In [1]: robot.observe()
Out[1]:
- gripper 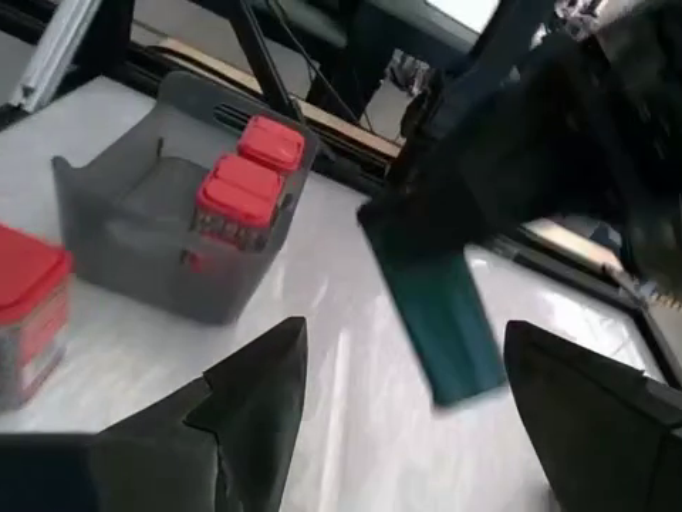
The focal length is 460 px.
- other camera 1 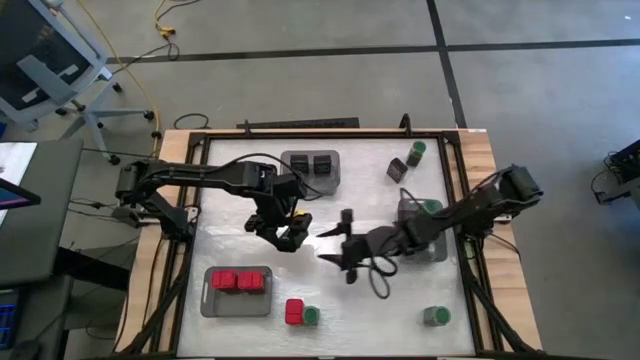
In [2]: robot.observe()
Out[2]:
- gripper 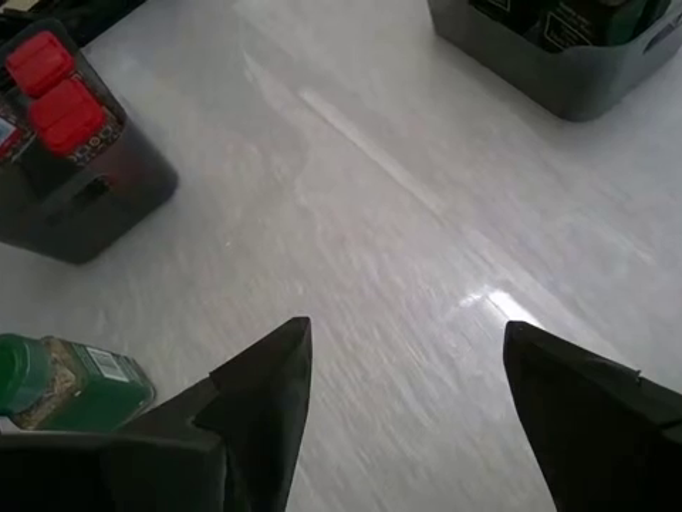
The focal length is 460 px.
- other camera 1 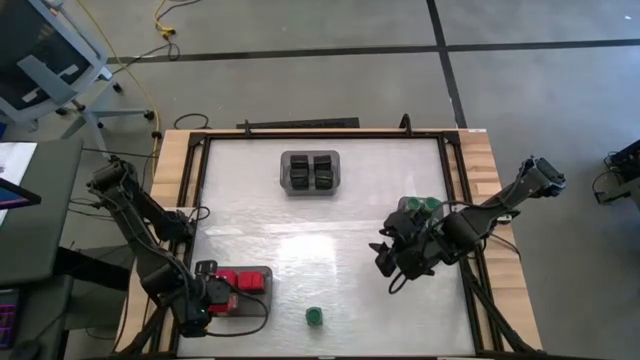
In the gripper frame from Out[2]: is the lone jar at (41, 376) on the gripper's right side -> Nope.
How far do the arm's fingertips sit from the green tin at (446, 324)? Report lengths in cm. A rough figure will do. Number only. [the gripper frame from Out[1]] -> 6
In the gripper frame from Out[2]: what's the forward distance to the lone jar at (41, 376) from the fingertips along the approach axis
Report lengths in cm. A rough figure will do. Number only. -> 13
